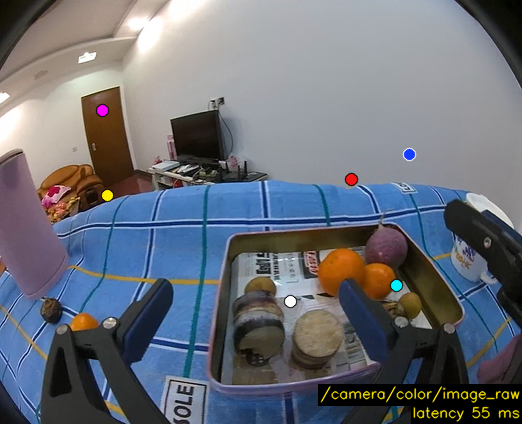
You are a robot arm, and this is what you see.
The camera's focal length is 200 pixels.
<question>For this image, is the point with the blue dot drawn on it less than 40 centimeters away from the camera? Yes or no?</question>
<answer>no</answer>
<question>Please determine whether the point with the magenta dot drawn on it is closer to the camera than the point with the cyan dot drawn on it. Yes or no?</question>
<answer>no</answer>
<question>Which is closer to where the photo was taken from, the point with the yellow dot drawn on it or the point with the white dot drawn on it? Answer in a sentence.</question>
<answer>Of the point with the yellow dot drawn on it and the point with the white dot drawn on it, the shallower in depth is the point with the white dot drawn on it.</answer>
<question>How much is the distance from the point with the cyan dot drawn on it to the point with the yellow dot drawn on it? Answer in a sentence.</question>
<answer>The direct distance between the point with the cyan dot drawn on it and the point with the yellow dot drawn on it works out to 403.0 centimeters.</answer>
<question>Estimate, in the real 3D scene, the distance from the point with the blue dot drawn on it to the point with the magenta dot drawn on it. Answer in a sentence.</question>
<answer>The real-world distance between the point with the blue dot drawn on it and the point with the magenta dot drawn on it is approximately 473.1 centimeters.</answer>
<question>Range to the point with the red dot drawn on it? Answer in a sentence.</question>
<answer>The point with the red dot drawn on it is at a depth of 113.1 centimeters.</answer>
